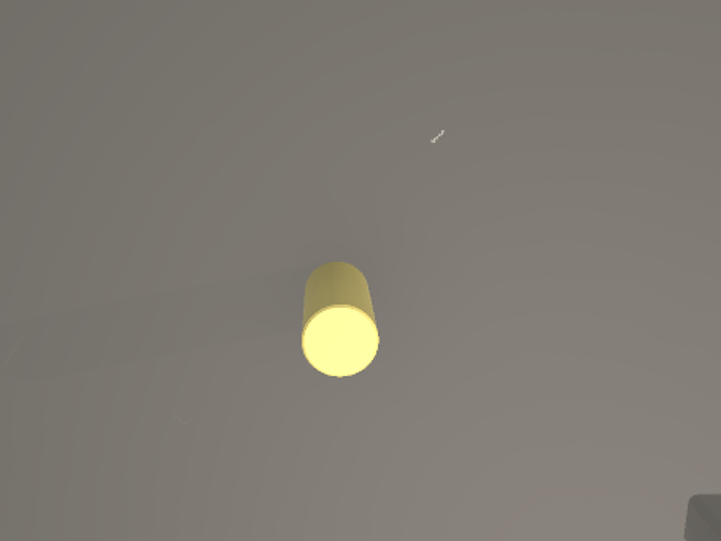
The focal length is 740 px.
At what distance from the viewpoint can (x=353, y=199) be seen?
10.12 inches

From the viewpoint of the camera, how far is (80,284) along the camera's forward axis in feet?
0.854

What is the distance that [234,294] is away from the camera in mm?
264

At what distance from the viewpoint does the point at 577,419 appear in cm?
28.5

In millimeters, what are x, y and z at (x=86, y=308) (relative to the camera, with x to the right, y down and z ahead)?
(-99, 14, 263)

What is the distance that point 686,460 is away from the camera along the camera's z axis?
0.959 feet

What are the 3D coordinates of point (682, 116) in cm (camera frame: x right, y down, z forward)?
(10.9, -5.2, 25.5)

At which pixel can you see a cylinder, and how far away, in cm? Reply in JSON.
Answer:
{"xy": [339, 321], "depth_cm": 21.7}

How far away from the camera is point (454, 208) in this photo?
26.0 centimetres

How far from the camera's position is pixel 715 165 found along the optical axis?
0.855 feet

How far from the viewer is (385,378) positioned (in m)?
0.276

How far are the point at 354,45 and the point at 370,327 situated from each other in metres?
0.095
